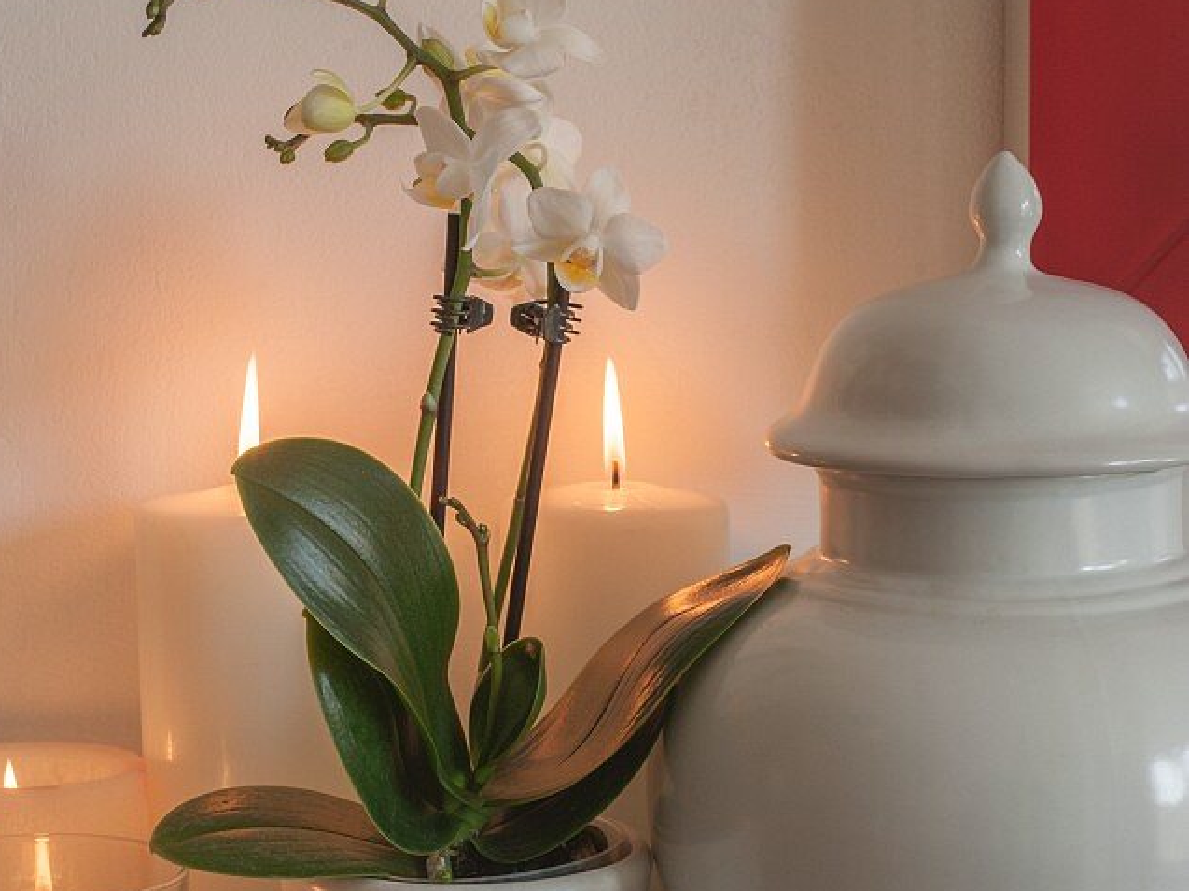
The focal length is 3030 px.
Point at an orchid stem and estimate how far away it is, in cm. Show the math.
Location: (531, 482)
Edge pixels: (510, 643), (551, 269)
Size in the image = √((551 − 510)² + (643 − 269)²) = 376 px
Physical size ≈ 11.2 cm
Distance from the camera = focal length × physical size / size in the image = 3030 × 11.2 / 376 = 90.3 cm
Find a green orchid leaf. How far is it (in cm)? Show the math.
Location: (364, 568)
Edge pixels: (282, 438), (467, 770)
Size in the image = √((467 − 282)² + (770 − 438)²) = 380 px
Physical size ≈ 10.7 cm
Distance from the camera = focal length × physical size / size in the image = 3030 × 10.7 / 380 = 85.3 cm
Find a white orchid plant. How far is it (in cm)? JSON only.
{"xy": [400, 523], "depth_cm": 86.1}
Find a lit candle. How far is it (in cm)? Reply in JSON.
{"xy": [223, 742], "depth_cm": 92.6}
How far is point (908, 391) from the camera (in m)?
0.829
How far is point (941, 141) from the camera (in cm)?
101.2
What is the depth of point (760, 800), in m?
0.820
